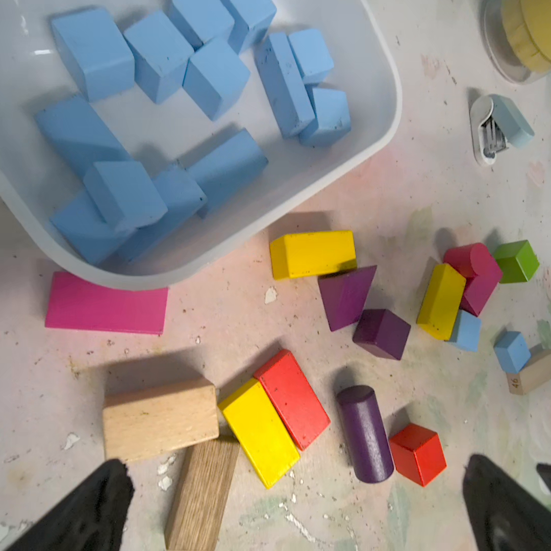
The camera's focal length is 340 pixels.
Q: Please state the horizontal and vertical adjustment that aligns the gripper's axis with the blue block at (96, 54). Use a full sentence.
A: Aligning the claw with the blue block at (96, 54) in the gripper frame takes 10.8 centimeters to the left and 10.0 centimeters up.
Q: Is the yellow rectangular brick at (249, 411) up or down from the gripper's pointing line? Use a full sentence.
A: In the gripper's frame, the vertical direction toward the yellow rectangular brick at (249, 411) is down.
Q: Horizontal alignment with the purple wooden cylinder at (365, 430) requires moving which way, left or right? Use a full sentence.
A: Relative to the end effector, the purple wooden cylinder at (365, 430) falls on the right.
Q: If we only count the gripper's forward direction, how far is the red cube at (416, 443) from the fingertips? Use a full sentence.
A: The forward distance from the fingertips along the gripper's axis to the red cube at (416, 443) is 12.2 centimeters.
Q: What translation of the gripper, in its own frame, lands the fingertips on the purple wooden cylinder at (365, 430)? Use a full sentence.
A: Using the gripper's own axes, the move from the fingertips to the purple wooden cylinder at (365, 430) is 5.1 centimeters to the right, 12.3 centimeters down and 10.9 centimeters forward.
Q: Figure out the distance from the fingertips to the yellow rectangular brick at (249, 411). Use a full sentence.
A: The distance from the fingertips to the yellow rectangular brick at (249, 411) is 13.8 centimeters.
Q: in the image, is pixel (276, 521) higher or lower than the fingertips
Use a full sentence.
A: In the image, pixel (276, 521) appears lower than the fingertips.
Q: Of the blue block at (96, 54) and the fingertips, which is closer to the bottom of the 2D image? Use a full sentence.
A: The fingertips are closer to the bottom edge than the blue block at (96, 54).
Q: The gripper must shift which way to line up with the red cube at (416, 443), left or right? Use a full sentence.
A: Compared with the jaws, the red cube at (416, 443) is off to the right.
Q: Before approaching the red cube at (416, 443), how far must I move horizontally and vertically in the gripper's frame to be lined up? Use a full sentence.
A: Aligning the claw with the red cube at (416, 443) in gripper coordinates takes 9.7 centimeters to the right and 15.2 centimeters down.
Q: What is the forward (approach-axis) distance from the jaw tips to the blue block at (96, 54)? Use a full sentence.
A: The approach-axis offset between the TCP and the blue block at (96, 54) is 15.4 centimeters.
